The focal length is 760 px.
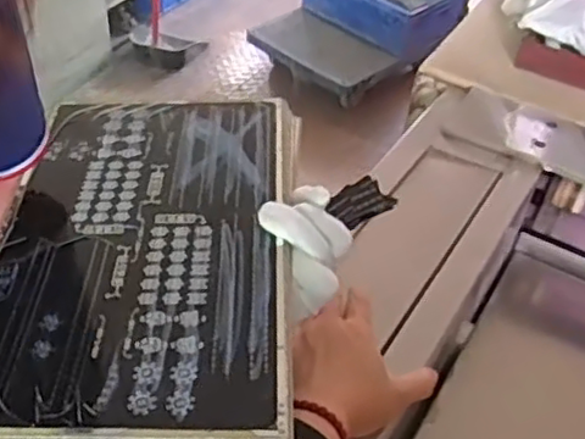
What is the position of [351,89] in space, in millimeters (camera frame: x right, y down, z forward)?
(196, -436, 2572)

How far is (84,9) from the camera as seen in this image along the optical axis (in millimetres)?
2532

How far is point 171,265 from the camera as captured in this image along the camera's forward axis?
19.16 inches

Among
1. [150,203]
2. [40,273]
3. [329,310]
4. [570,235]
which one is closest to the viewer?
[40,273]

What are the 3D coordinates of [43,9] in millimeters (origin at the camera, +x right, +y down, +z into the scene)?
(-842, -711, 2478)

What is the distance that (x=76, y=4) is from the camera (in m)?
2.506

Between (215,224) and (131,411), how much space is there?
6.08 inches

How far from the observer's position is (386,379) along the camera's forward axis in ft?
1.841

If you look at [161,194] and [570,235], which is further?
[570,235]

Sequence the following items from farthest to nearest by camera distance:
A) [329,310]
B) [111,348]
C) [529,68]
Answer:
[529,68] > [329,310] > [111,348]

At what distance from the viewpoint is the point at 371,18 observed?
273.1 centimetres

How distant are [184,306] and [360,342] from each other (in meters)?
0.160

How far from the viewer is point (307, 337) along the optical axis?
57.5cm

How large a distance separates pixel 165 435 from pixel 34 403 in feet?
0.246

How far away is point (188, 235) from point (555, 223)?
0.519 m

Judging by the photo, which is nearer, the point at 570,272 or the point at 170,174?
the point at 170,174

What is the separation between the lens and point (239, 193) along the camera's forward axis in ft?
1.783

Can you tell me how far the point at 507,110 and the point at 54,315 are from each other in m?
0.642

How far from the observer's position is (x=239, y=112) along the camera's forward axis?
0.636 metres

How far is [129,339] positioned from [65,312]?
5.0 centimetres

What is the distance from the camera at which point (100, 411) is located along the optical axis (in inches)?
15.78

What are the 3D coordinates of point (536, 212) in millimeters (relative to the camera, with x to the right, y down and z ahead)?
(273, -9, 892)

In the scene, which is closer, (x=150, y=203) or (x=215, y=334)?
(x=215, y=334)
